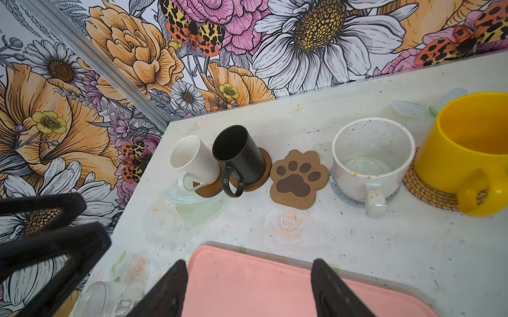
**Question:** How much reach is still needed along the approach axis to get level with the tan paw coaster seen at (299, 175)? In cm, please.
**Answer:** 25.2

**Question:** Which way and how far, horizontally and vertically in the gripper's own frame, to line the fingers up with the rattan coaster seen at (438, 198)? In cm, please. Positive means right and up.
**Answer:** [27.2, -6.2]

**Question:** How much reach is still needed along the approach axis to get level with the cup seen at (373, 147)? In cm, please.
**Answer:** 20.7

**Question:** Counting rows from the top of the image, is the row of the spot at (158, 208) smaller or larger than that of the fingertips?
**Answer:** smaller

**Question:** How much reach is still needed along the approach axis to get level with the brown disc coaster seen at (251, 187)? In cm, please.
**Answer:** 27.0

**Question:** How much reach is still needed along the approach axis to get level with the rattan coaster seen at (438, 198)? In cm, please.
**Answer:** 14.2

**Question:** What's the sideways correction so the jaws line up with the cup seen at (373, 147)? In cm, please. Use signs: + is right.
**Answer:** 20.4

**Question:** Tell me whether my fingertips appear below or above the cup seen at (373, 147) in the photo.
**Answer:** below

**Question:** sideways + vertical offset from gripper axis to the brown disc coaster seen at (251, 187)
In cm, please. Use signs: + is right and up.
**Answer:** [1.0, -12.6]

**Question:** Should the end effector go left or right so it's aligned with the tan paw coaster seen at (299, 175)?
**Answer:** right

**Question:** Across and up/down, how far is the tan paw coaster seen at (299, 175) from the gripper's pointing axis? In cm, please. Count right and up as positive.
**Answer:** [10.5, -8.8]

